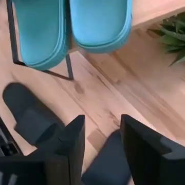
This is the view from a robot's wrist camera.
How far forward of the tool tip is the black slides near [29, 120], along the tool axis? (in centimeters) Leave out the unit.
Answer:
25.4
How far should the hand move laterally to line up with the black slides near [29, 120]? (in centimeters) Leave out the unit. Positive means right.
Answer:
-15.5
